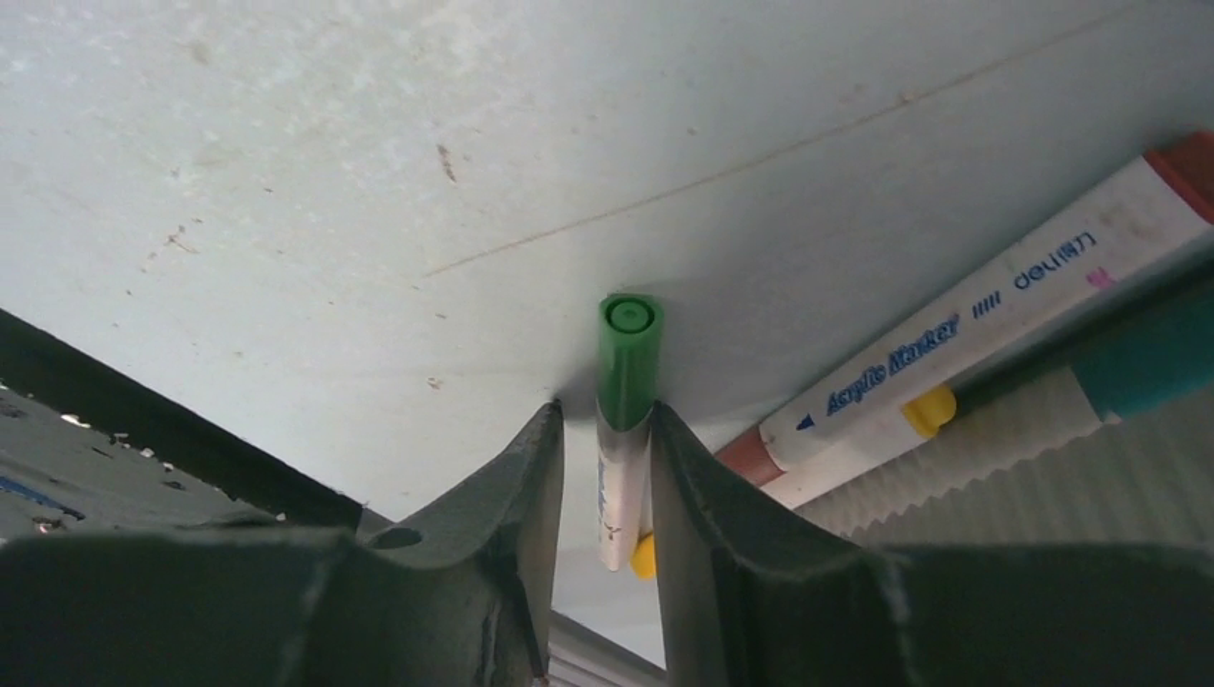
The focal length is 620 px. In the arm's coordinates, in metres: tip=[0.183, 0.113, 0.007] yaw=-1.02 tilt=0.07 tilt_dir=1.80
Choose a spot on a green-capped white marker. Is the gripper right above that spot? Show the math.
Green-capped white marker: pixel (626, 379)
Going straight down, the gripper lands at: (605, 413)
Error right in the picture ≈ 0.006 m
Error up in the picture ≈ 0.025 m
Picture right, in the arm's axes = (cos(yaw), sin(yaw)) = (cos(-1.02), sin(-1.02)) = (0.523, -0.852)
Picture up, in the arm's axes = (-sin(yaw), cos(yaw)) = (0.852, 0.523)
Move = error right × picture right + error up × picture up = 0.006 × (0.523, -0.852) + 0.025 × (0.852, 0.523) = (0.024, 0.008) m
Goal = tip + move = (0.183, 0.113) + (0.024, 0.008) = (0.207, 0.121) m
Distance to move = √(0.024² + 0.008²) = 0.025 m
Lined up (within 0.02 m)? 0.025 ≥ 0.02, so no
